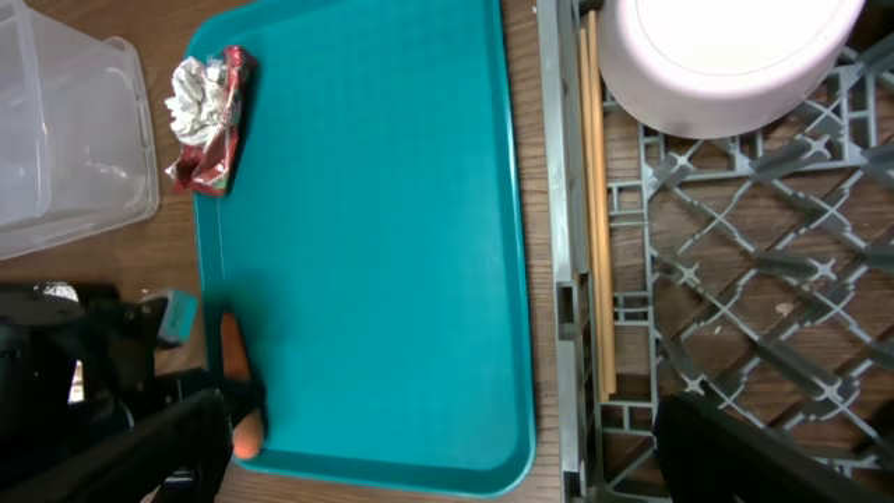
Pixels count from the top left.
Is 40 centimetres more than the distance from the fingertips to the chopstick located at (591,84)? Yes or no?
yes
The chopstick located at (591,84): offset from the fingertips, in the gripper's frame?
9.1 centimetres to the right; 4.8 centimetres up; 22.7 centimetres forward
